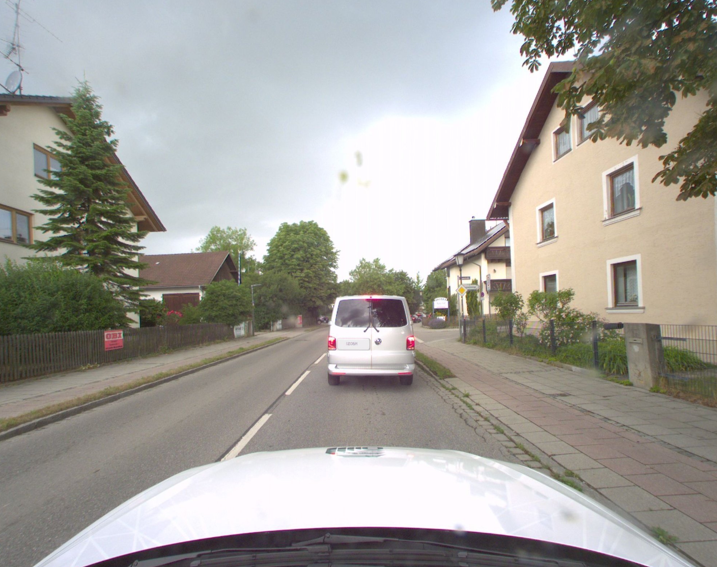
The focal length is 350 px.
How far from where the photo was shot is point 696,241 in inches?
348

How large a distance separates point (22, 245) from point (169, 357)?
22.5ft

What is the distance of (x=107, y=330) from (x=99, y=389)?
4.41m

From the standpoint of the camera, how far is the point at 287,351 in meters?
14.9

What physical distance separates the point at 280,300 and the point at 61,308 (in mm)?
23058

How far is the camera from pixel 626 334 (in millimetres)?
6469

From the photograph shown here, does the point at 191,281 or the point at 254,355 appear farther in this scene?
the point at 191,281

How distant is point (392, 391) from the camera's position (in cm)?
683

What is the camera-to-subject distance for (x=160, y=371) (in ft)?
30.0

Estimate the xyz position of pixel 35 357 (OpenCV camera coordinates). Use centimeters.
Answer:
(-778, 175, 811)

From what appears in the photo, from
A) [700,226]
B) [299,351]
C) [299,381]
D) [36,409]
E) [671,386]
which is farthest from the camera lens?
[299,351]

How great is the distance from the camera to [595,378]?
7146mm

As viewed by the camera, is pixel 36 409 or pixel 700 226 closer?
pixel 36 409

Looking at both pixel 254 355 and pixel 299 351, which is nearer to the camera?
pixel 254 355

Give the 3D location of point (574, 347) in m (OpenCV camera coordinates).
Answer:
(5.25, 1.56, 8.60)

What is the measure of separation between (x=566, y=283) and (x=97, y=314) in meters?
16.2

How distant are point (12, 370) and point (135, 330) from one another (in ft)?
14.7

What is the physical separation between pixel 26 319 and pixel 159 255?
113 ft

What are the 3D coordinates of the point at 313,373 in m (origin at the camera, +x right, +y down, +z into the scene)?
(-1.22, 2.41, 9.24)

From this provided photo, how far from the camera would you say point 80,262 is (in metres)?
11.5

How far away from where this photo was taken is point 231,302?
2081 cm

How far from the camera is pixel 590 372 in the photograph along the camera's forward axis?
7.49 meters

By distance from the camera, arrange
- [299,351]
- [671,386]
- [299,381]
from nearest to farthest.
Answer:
1. [671,386]
2. [299,381]
3. [299,351]
